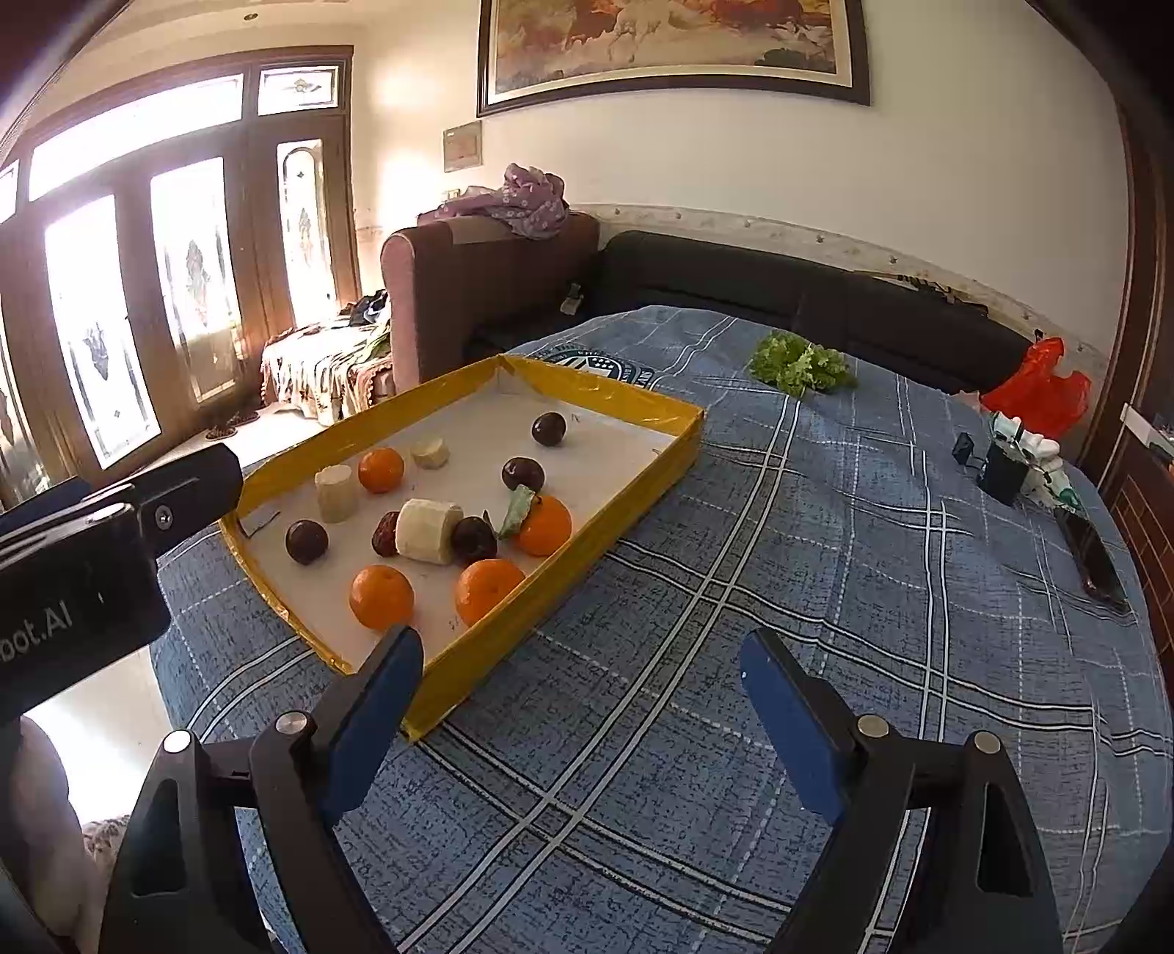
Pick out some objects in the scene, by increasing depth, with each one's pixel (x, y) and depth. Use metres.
- yellow cardboard tray: [449, 677], 0.168 m
- orange tangerine: [381, 598], 0.200 m
- orange tangerine: [484, 583], 0.205 m
- banana piece: [424, 528], 0.238 m
- dark round fruit: [307, 541], 0.240 m
- dark round fruit: [472, 539], 0.244 m
- dark round fruit: [383, 539], 0.251 m
- orange tangerine: [548, 524], 0.252 m
- banana piece: [336, 486], 0.268 m
- orange tangerine: [381, 470], 0.300 m
- dark round fruit: [517, 471], 0.302 m
- banana piece: [432, 453], 0.328 m
- dark round fruit: [549, 428], 0.358 m
- green lettuce: [786, 361], 0.531 m
- black sofa: [933, 341], 1.050 m
- purple cloth: [530, 201], 1.251 m

